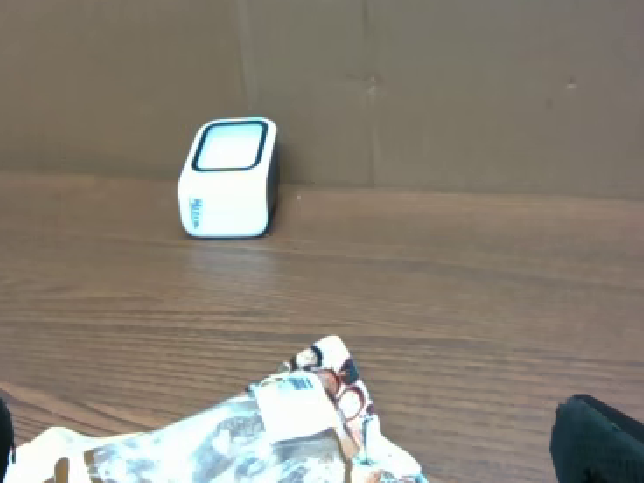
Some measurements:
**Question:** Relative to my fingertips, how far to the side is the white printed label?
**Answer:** right by 0.5 cm

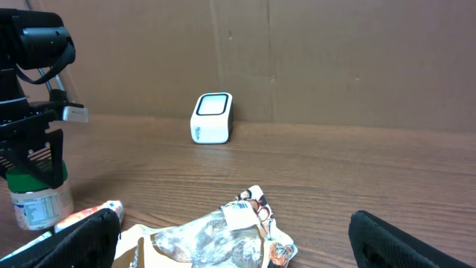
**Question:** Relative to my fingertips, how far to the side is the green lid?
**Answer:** left by 27.4 cm

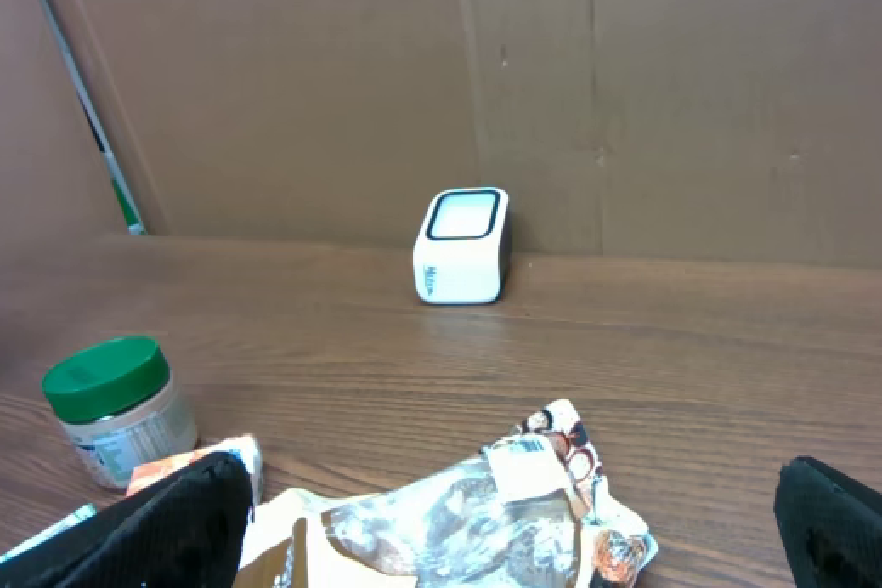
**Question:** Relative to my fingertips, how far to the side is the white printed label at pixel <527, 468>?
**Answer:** right by 0.5 cm

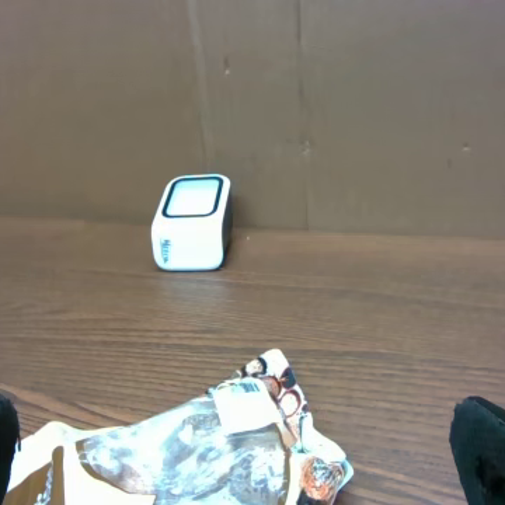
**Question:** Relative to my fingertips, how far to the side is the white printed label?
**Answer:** right by 0.5 cm

